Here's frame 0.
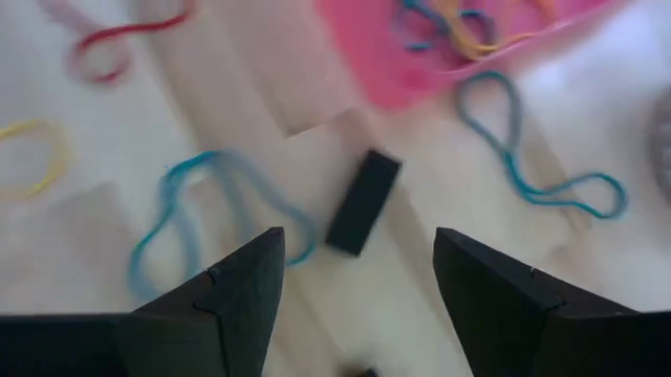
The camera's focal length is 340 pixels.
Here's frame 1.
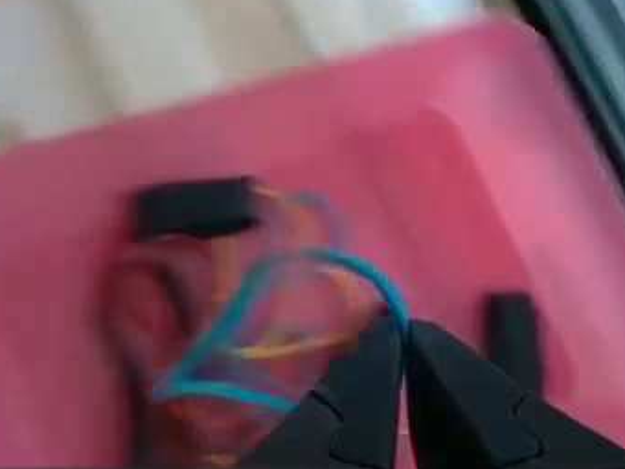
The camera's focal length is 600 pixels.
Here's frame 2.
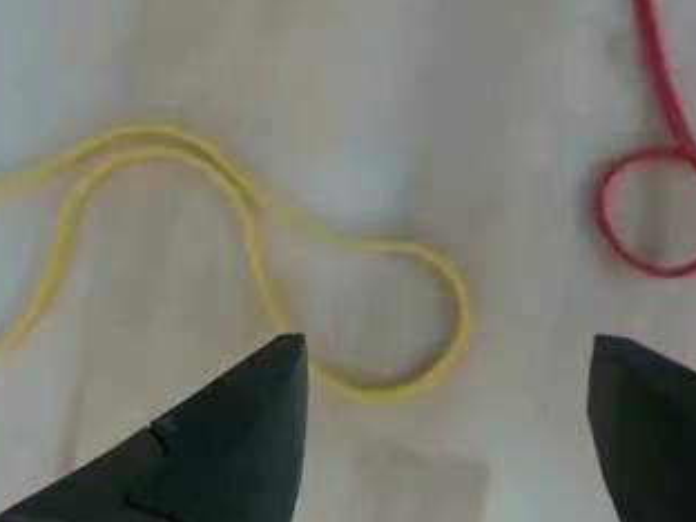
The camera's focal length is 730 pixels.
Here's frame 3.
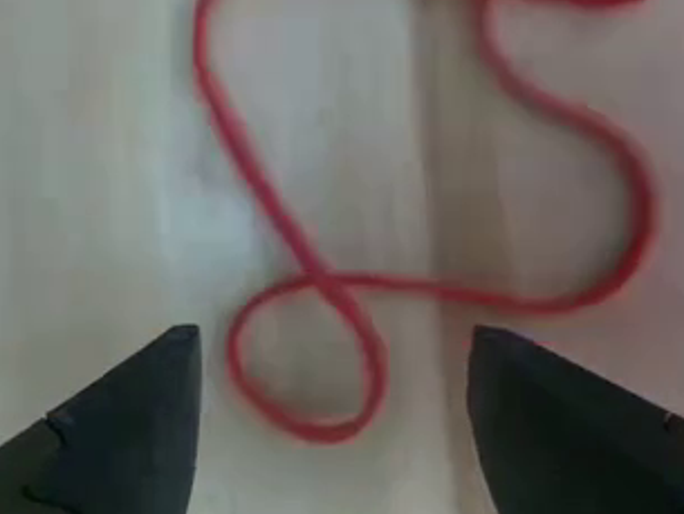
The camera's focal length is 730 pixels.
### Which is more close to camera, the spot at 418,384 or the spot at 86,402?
The spot at 86,402.

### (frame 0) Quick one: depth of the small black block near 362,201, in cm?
17.0 cm.

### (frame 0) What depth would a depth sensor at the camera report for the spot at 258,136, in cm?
18.3 cm.

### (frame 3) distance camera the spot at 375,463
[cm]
12.1 cm.

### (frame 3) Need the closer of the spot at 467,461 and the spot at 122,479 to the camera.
The spot at 122,479.

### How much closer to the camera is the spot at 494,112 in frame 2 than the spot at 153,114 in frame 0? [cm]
2.6 cm.

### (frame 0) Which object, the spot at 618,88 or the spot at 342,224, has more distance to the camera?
The spot at 618,88.

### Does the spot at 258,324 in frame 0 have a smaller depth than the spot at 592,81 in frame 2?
Yep.

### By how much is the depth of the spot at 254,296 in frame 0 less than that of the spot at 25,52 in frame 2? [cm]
8.4 cm.

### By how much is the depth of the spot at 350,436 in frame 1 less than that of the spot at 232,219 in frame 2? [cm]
9.2 cm.

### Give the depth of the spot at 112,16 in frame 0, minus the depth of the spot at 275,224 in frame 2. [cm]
2.3 cm.

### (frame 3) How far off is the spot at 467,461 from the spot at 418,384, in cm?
1.5 cm.

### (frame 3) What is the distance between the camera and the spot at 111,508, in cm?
6.4 cm.

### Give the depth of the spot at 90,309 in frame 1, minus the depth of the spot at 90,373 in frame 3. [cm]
12.7 cm.

